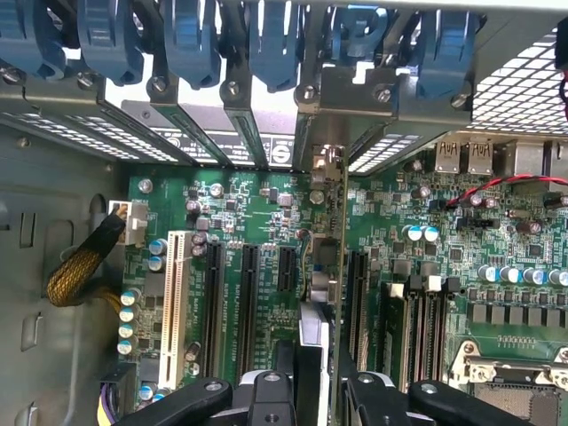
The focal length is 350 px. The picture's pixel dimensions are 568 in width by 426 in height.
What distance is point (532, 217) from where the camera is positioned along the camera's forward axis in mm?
202

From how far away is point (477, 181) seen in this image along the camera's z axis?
7.96 inches

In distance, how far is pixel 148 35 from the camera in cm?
9.0

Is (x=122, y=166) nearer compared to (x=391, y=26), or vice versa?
(x=391, y=26)

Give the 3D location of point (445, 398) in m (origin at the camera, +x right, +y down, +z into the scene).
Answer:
(0.044, 0.049, 0.094)

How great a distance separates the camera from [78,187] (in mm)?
170

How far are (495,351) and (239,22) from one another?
0.218 metres

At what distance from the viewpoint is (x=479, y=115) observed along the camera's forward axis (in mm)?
149

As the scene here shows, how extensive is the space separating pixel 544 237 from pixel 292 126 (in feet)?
0.584

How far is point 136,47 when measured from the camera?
0.289 ft

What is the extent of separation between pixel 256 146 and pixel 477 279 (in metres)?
0.151

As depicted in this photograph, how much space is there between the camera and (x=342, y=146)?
130mm

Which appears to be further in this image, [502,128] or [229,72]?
[502,128]

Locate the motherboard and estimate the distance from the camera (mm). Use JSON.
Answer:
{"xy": [258, 204], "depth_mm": 205}

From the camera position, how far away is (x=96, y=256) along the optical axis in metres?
0.141

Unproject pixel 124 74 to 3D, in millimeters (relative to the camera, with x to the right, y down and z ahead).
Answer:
(-41, -37, 90)

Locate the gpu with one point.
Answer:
(327, 267)

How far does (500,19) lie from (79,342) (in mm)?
212

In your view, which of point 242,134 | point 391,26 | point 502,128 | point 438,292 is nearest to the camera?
point 391,26
